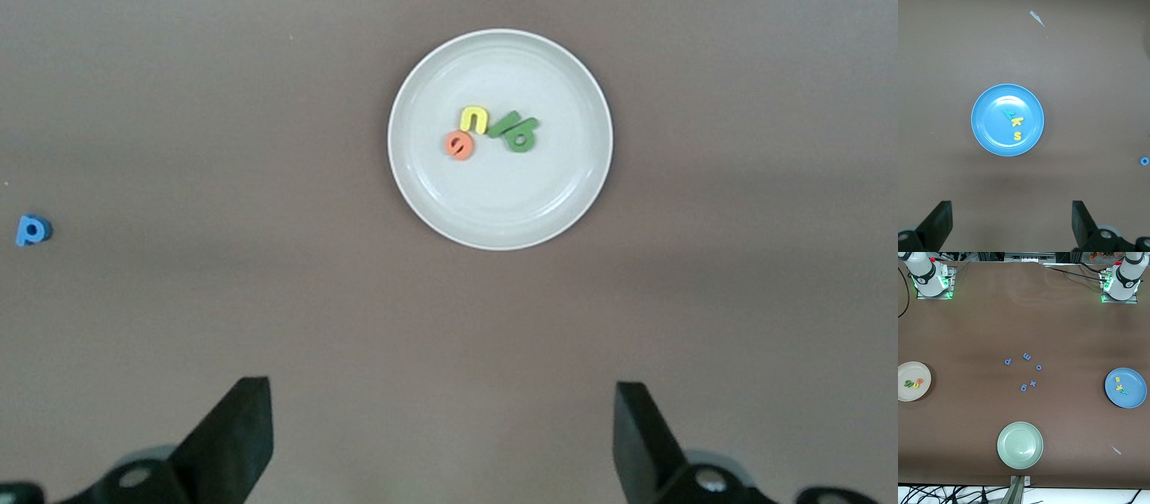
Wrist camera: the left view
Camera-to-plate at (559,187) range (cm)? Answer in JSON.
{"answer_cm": 54.4}
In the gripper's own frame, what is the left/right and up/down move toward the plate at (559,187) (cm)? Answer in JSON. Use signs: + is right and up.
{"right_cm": 8.2, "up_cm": 1.0}
